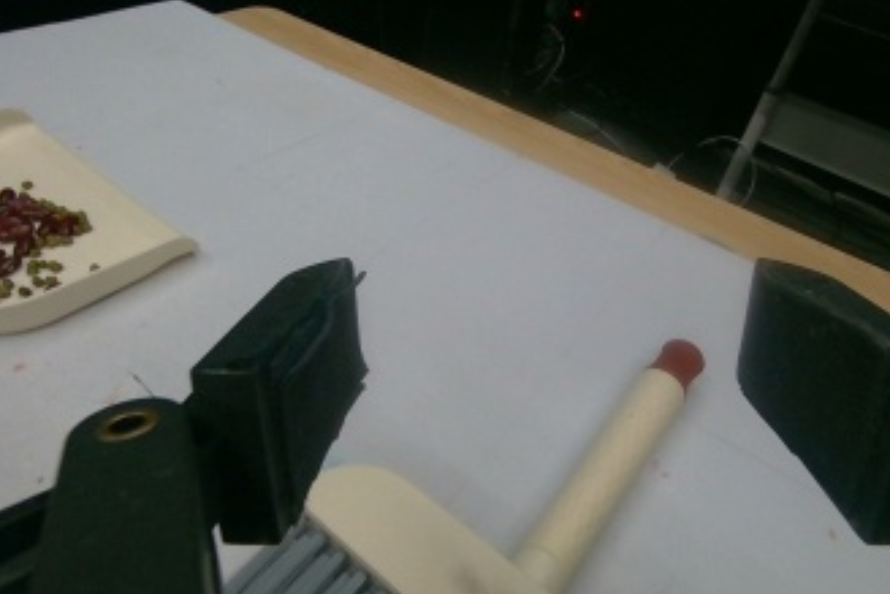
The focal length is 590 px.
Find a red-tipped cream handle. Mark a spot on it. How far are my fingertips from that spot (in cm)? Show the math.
Where the fingertips would meet: at (550, 313), depth: about 11.2 cm
Red-tipped cream handle: at (609, 470), depth: about 23.5 cm
Ahead = object depth - fingertip depth = 23.5 - 11.2 = 12.3 cm
Right of the fingertips: about 3.3 cm
Down from the fingertips: about 7.0 cm
Distance = sqrt(ahead^2 + right^2 + down^2) = sqrt(12.3^2 + 3.3^2 + 7.0^2) = 14.5 cm
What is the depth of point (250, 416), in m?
0.07
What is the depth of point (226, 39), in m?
0.51
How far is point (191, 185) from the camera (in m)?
0.35
